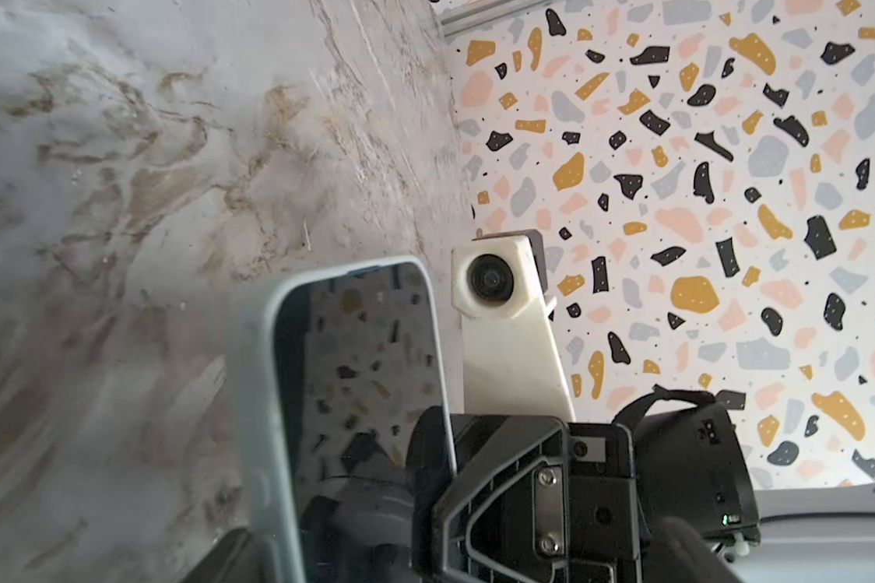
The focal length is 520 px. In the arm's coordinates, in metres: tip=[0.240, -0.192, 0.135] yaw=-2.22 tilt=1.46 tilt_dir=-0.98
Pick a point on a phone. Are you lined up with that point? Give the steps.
Phone: at (335, 370)
Spot straight below the gripper: (324, 566)
Gap right in the picture: about -0.016 m, after correcting for the viewing angle (in raw pixels, the point is right of the landing spot)
Gap up in the picture: about 0.031 m
Picture right, in the arm's axes = (cos(yaw), sin(yaw)) = (cos(-2.22), sin(-2.22)) = (-0.605, -0.797)
Picture up, in the arm's axes = (-sin(yaw), cos(yaw)) = (0.797, -0.605)
Move = gap right * picture right + gap up * picture up = -0.016 * (-0.605, -0.797) + 0.031 * (0.797, -0.605) = (0.034, -0.006) m
New position = tip + move = (0.240, -0.192) + (0.034, -0.006) = (0.274, -0.198) m
Distance to move = sqrt(0.034^2 + (-0.006)^2) = 0.035 m
Lined up (within 0.02 m)? 0.035 >= 0.02, so no
